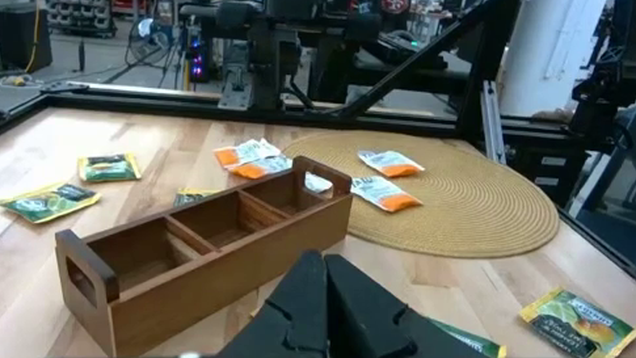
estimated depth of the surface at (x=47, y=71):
3.235 m
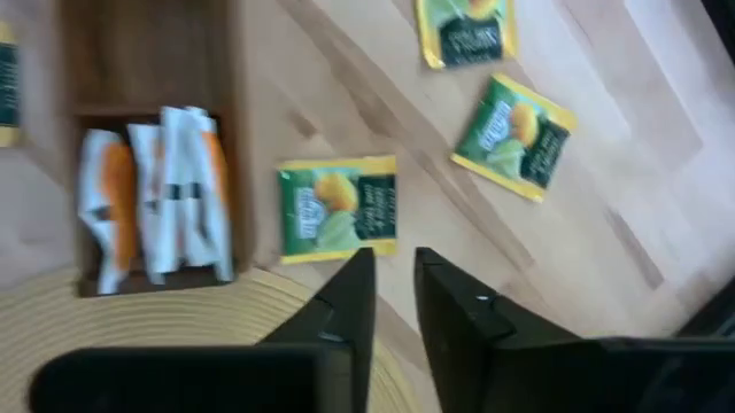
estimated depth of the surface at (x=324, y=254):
0.244 m
